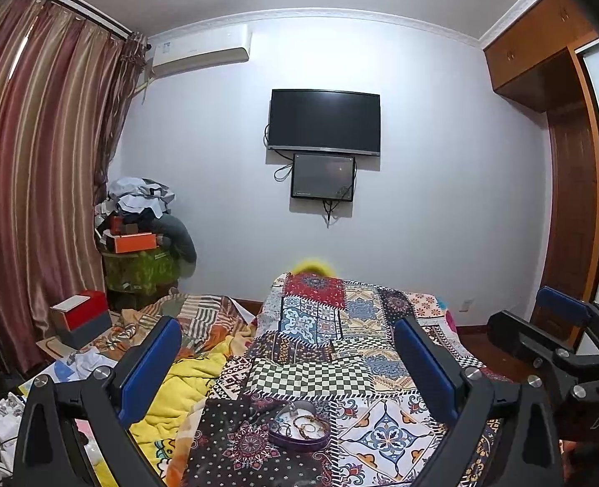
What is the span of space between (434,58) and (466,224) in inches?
52.23

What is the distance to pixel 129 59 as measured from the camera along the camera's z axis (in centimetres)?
134.6

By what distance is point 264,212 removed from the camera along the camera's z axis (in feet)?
5.605

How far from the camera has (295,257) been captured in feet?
5.735

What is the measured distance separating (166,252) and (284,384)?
4.812ft

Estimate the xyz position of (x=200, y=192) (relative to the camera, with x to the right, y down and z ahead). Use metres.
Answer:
(-0.714, -0.369, 1.718)

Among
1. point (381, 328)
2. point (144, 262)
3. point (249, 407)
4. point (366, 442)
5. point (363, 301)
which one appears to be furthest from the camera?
point (144, 262)

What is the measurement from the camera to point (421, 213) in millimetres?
1611

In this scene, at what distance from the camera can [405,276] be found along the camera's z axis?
1698mm

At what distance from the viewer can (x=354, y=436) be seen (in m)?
0.341

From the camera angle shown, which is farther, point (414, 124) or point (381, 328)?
point (414, 124)

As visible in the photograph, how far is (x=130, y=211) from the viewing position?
136.7 centimetres

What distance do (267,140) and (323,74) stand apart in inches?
25.38

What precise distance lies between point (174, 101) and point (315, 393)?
6.950ft

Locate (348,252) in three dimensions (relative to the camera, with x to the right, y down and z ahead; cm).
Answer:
(33.0, 5.7, 170.8)

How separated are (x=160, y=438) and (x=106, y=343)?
0.533 m

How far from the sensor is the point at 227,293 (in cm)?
183.9

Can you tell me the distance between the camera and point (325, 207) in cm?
166.9

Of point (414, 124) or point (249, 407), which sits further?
point (414, 124)

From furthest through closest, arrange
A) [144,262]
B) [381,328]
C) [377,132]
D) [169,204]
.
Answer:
[169,204] → [377,132] → [144,262] → [381,328]

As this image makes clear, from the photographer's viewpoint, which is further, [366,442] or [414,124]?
[414,124]

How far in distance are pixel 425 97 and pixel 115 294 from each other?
2.632 meters

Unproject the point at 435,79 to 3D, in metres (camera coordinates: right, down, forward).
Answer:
(1.043, -1.233, 1.429)
